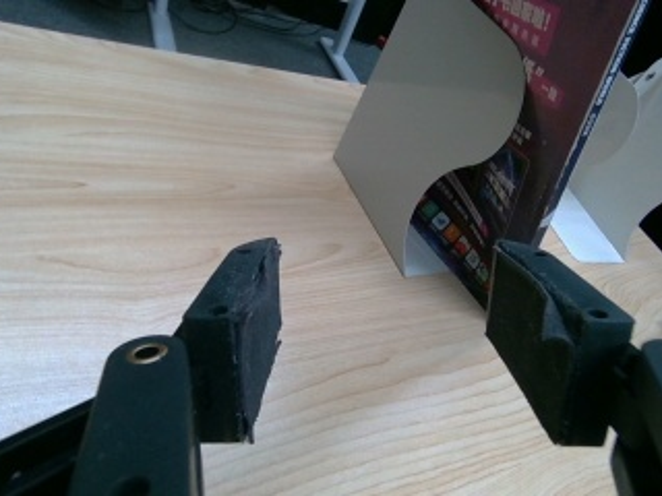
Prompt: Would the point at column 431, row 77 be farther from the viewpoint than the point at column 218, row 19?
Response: nope

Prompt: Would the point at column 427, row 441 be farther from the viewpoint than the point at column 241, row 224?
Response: nope

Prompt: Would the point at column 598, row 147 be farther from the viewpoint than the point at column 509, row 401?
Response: yep

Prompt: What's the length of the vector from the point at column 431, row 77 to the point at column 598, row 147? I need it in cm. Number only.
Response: 22.2

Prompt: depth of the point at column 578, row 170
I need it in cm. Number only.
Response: 54.4

